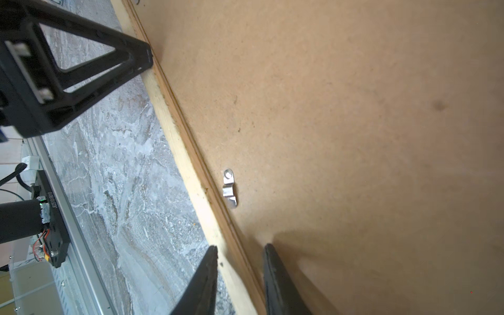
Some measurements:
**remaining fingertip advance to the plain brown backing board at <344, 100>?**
1.7 centimeters

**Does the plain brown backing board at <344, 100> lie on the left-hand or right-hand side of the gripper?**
Right

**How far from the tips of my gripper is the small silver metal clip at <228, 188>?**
3.6 centimeters

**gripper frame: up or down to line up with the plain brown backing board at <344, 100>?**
Up

